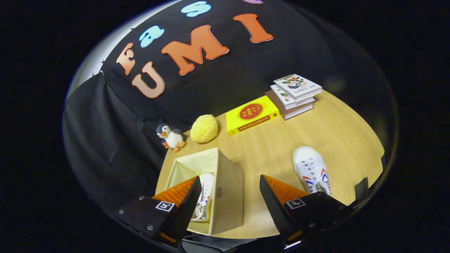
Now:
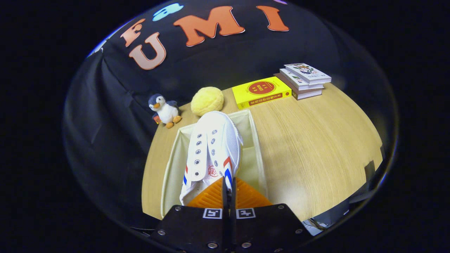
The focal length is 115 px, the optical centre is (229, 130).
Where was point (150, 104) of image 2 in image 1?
[158, 133]
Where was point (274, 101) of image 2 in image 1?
[262, 124]
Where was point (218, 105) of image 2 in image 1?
[212, 133]
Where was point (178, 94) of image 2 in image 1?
[183, 119]
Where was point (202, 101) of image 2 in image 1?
[198, 131]
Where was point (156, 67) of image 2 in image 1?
[159, 96]
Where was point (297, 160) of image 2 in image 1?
hidden
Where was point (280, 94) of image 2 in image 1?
[268, 116]
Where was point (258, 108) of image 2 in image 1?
[247, 133]
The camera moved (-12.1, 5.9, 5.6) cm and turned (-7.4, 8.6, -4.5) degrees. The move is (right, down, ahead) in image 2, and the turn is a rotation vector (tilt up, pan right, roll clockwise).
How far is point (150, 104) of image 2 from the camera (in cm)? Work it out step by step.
Same point in image 1: (158, 133)
Lens distortion: too large to triangulate
Depth ≈ 49.7 cm
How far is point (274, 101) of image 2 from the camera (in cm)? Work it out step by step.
Same point in image 1: (262, 124)
Lens distortion: too large to triangulate
Depth ≈ 47.9 cm
